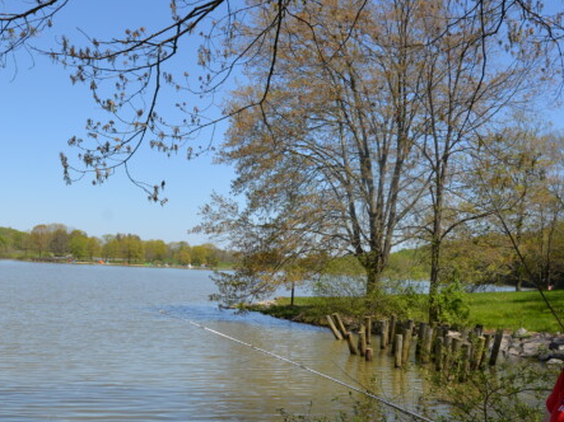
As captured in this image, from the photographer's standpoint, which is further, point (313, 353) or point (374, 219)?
point (374, 219)

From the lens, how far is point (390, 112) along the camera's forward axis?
28709 mm

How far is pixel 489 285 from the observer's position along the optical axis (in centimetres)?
3108

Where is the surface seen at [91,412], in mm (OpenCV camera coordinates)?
(-2989, 3169, 12012)

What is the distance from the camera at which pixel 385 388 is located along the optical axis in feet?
52.1

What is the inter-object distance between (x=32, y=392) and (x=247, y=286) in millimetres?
16720

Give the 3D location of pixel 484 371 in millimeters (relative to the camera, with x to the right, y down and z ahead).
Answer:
(1724, 1402, 7065)

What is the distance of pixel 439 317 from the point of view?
73.5ft

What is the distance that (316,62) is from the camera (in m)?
26.8

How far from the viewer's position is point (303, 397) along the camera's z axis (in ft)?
48.4

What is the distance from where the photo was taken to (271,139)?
2767 cm

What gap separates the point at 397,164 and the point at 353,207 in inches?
84.1

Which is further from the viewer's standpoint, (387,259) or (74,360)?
(387,259)

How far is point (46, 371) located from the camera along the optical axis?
16055 millimetres

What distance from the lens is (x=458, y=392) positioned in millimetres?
6761

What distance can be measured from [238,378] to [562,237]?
3453 centimetres

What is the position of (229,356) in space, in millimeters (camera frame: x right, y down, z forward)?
(-1389, 3881, 20911)

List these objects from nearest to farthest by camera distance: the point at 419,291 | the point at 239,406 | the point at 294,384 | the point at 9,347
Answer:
the point at 239,406, the point at 294,384, the point at 9,347, the point at 419,291

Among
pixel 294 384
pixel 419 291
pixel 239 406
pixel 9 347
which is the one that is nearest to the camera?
pixel 239 406

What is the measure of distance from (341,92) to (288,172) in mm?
3279

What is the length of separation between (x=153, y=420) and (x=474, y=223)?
18.7 m

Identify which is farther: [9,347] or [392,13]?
[392,13]

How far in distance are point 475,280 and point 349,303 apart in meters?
4.28
